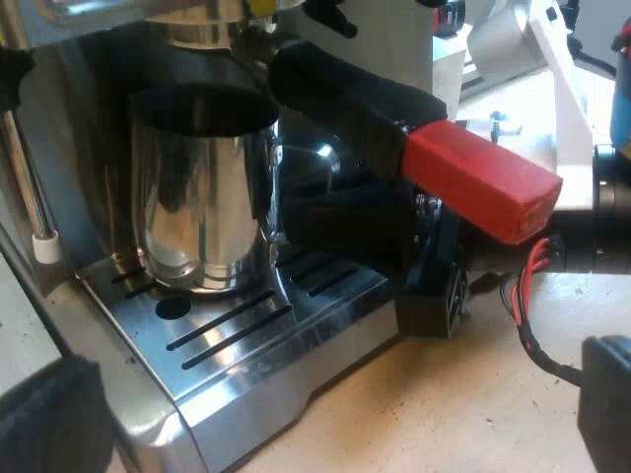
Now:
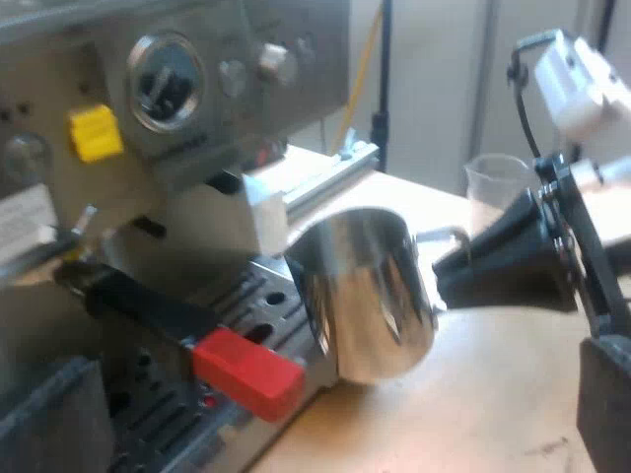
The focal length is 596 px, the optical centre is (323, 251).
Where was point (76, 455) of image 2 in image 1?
on the gripper
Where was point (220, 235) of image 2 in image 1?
[395, 81]
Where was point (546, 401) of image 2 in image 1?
out of view
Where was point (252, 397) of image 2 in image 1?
[487, 200]
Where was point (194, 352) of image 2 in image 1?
[409, 138]
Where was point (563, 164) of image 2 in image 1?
out of view
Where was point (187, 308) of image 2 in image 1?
[399, 91]
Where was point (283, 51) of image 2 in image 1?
out of view
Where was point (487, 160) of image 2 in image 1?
out of view
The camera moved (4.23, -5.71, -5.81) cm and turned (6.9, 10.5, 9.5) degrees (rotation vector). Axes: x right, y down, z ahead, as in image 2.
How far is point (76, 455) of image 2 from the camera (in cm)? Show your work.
In image 1: it moves with the camera, so can't triangulate
Estimated depth ≈ 10.9 cm
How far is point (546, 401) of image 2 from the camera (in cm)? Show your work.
In image 1: out of view, so can't triangulate
Estimated depth ≈ 47.9 cm
